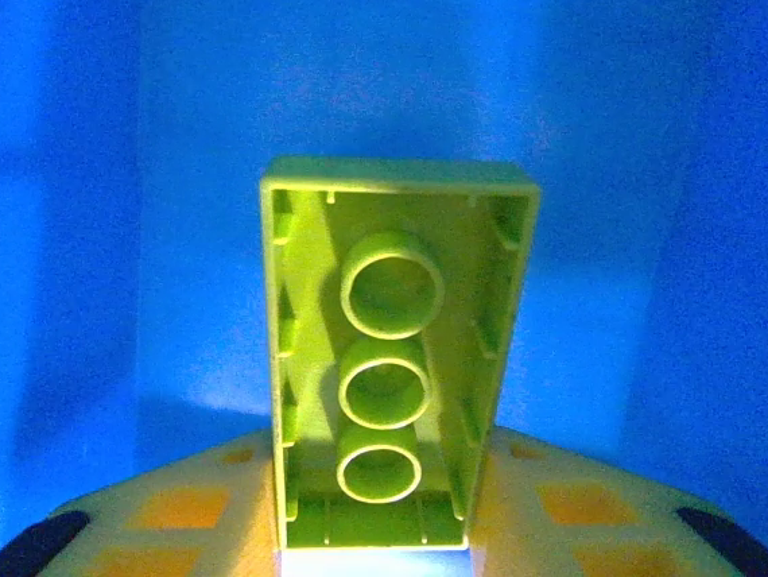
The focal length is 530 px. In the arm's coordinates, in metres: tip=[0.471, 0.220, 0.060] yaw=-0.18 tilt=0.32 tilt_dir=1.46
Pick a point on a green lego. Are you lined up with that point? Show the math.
Green lego: pixel (396, 256)
Spot straight below the gripper: (377, 454)
Offset right in the picture: about 0.002 m
Offset up in the picture: about 0.037 m
Picture right, in the arm's axes = (cos(yaw), sin(yaw)) = (cos(-0.18), sin(-0.18)) = (0.984, -0.179)
Picture up, in the arm's axes = (-sin(yaw), cos(yaw)) = (0.179, 0.984)
Move = offset right * picture right + offset up * picture up = 0.002 * (0.984, -0.179) + 0.037 * (0.179, 0.984) = (0.009, 0.036) m
Target = tip + move = (0.471, 0.220) + (0.009, 0.036) = (0.480, 0.256) m
Distance to move = sqrt(0.009^2 + 0.036^2) = 0.037 m
Lined up (within 0.02 m)? 0.037 >= 0.02, so no
